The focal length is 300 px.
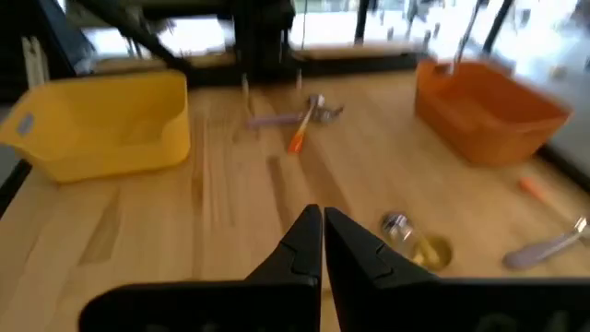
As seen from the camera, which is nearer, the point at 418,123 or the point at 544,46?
the point at 418,123

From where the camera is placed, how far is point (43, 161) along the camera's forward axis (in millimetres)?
347

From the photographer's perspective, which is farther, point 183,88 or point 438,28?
point 438,28

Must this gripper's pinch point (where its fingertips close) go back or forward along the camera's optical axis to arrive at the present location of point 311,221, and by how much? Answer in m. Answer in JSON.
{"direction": "back", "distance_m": 0.022}

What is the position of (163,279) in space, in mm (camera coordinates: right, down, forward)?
(-137, 113, 296)

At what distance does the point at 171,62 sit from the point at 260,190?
1.048 ft

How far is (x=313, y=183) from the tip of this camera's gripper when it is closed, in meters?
0.290

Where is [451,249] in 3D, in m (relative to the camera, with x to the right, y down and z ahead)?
(0.158, 0.087, 0.311)

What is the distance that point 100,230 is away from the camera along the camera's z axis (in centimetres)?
33.6

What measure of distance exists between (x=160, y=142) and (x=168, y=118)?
0.133 m

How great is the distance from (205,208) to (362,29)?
2.759 metres

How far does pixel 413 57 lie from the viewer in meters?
0.677

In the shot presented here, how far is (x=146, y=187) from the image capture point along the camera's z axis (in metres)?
0.385

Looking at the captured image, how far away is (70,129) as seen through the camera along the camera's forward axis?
0.442 meters

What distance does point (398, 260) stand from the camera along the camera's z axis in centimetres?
6.6

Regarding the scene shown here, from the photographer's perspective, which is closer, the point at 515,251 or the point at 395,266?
the point at 395,266

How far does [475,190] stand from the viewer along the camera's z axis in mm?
398

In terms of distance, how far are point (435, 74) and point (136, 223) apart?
520mm

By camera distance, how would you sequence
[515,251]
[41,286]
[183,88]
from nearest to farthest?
1. [41,286]
2. [515,251]
3. [183,88]

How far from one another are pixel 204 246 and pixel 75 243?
0.142 meters

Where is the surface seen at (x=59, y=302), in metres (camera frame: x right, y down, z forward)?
(-0.226, 0.127, 0.277)

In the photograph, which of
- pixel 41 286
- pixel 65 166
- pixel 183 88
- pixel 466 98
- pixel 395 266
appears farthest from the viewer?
pixel 466 98

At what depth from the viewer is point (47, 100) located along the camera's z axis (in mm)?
410

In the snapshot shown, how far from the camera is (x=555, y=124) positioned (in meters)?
0.386

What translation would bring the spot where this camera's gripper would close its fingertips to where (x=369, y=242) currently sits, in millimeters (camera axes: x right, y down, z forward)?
(7, 1, -34)

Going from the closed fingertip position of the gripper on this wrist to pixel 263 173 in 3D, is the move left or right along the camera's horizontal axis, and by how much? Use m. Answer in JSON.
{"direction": "left", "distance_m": 0.062}

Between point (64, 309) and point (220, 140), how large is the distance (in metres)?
0.272
